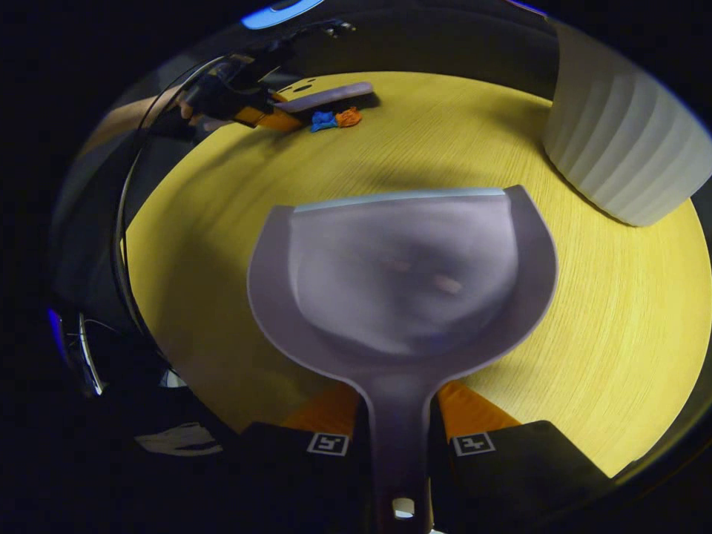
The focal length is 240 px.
> The spot at pixel (198, 211) or the spot at pixel (555, 213), farther from camera?
The spot at pixel (198, 211).
> Distance of the spot at pixel (580, 257) from the lens?
12.5 cm.
> Distance of the spot at pixel (340, 345) from the lens?
14.6 cm.
> farther from camera: the spot at pixel (594, 328) or the spot at pixel (547, 182)?
The spot at pixel (547, 182).
> What distance is the spot at pixel (298, 424) from the camera at?
8.0 cm.
> How far does the spot at pixel (580, 257) sit from the spot at pixel (340, 345)?
20.0 cm.
